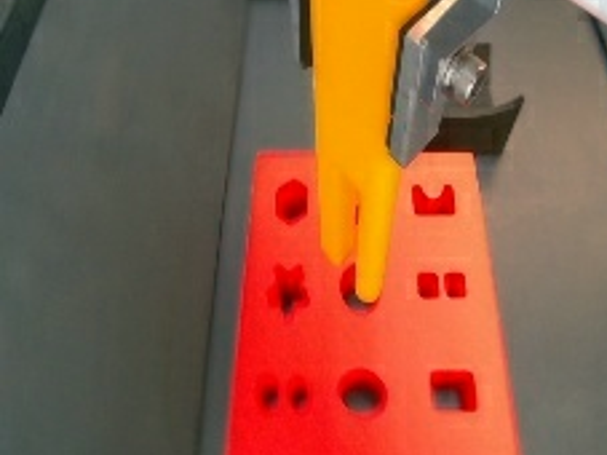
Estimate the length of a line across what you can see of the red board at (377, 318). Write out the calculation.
Physical span ~ 22.8 cm
Edge pixels: (241, 318), (498, 318)
Span in pixels = 498 - 241 = 257 px
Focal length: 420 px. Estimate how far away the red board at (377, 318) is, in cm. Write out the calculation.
Depth = focal length * physical span / span in pixels = 420 * 22.8 / 257 = 37.3 cm
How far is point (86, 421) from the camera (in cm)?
31.2
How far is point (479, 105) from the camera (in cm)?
52.2
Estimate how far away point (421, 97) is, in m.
0.113
